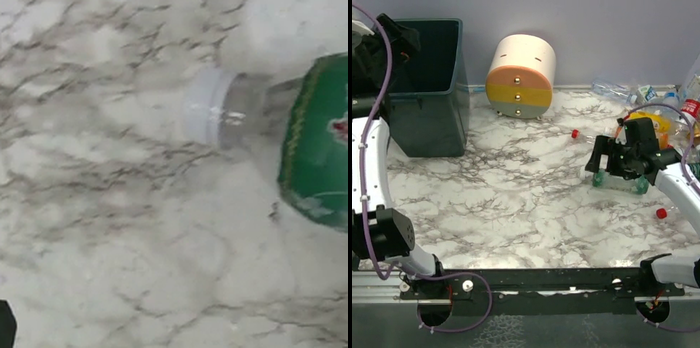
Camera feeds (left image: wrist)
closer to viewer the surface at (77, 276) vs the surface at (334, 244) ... The surface at (334, 244)
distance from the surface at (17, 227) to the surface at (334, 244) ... 16.9 cm
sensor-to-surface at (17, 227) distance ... 33.6 cm
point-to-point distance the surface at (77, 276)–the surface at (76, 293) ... 1.0 cm
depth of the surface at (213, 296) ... 29.5 cm
